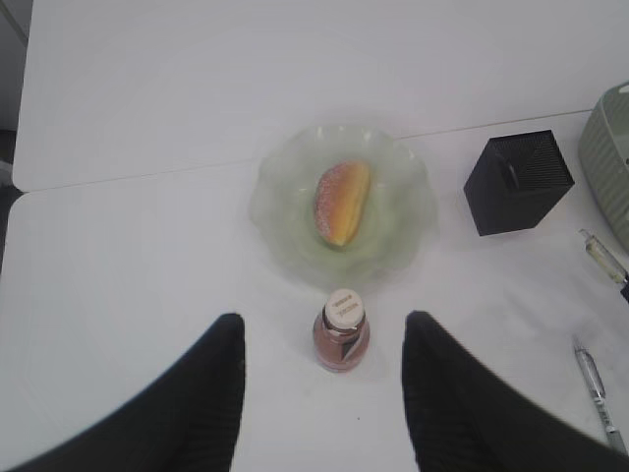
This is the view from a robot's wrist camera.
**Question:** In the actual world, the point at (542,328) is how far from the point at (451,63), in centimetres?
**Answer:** 40.3 cm.

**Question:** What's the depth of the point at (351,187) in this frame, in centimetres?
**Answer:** 56.9 cm.

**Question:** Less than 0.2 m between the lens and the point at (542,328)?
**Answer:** No.

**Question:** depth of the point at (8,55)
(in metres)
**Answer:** 1.163 m.

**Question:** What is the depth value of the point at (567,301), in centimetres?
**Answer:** 56.2 cm.

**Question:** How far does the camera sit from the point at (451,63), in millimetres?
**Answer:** 728 mm.

